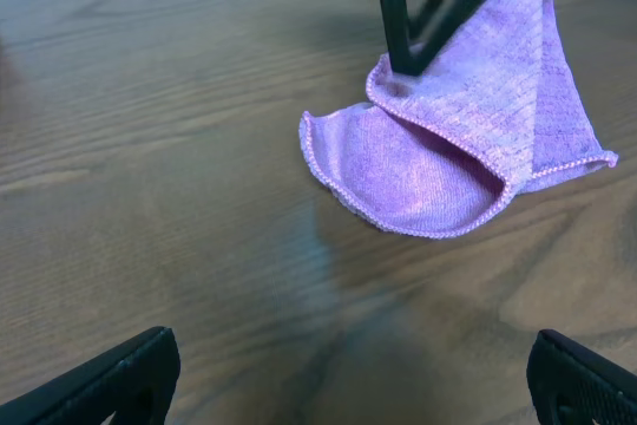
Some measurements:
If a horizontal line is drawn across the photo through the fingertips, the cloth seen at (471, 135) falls above it.
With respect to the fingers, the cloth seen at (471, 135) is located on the right.
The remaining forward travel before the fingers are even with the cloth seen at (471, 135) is 168 mm.
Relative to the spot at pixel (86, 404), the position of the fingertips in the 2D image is higher.
